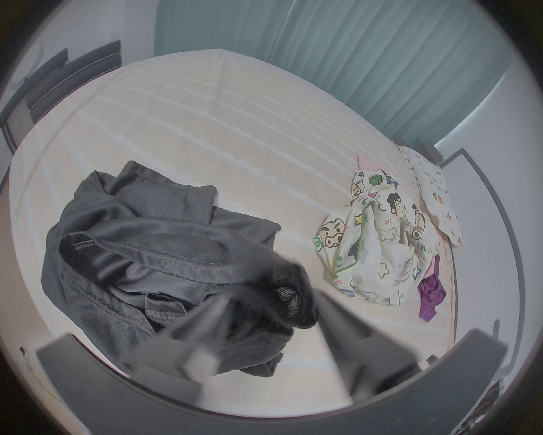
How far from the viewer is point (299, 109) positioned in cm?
41.8

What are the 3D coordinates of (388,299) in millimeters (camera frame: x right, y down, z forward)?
(169, 117, 158)

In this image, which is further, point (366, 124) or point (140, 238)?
point (366, 124)

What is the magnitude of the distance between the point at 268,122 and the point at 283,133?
46 mm

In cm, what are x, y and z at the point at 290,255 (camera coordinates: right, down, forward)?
(2.6, 5.0, 19.3)

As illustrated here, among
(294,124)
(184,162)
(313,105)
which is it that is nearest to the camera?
(184,162)

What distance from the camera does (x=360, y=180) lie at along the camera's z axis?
0.293 m

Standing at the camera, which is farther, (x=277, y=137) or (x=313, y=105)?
(x=313, y=105)

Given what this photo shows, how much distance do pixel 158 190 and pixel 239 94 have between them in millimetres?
374

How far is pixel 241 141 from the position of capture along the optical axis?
254 mm

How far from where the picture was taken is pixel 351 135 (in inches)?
19.01

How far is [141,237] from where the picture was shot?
0.109 metres

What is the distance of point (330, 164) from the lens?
32.1cm

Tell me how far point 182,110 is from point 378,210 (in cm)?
40.8

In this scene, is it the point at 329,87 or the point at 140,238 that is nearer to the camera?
the point at 140,238

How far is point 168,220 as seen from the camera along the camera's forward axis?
0.442 ft

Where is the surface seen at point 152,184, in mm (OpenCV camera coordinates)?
(-144, -40, 147)

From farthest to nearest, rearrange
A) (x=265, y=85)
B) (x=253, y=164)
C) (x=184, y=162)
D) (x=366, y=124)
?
(x=366, y=124), (x=265, y=85), (x=253, y=164), (x=184, y=162)

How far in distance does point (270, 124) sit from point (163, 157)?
0.245 m

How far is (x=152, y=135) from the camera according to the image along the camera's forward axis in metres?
0.194

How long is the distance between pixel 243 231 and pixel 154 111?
0.330 metres

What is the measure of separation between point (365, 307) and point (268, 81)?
0.784 metres

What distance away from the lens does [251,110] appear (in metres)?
0.315
